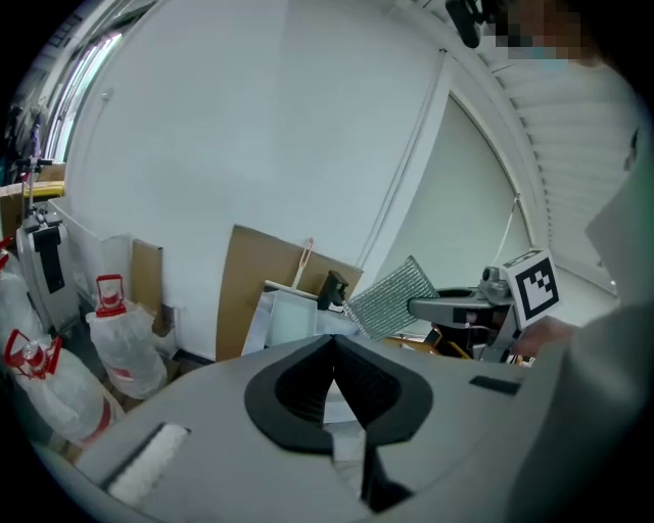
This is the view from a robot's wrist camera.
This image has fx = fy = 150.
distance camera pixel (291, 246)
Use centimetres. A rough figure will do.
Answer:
64
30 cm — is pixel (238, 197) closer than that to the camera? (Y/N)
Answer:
N
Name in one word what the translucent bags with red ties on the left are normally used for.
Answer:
Storage
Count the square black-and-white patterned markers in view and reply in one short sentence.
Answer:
There is one square black-and-white patterned marker in view.
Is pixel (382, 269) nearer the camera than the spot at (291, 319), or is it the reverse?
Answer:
spot at (291, 319)
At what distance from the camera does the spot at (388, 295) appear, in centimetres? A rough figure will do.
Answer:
21
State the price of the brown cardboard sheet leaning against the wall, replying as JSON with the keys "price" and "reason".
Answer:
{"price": null, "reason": "The price can't be told from the photo."}
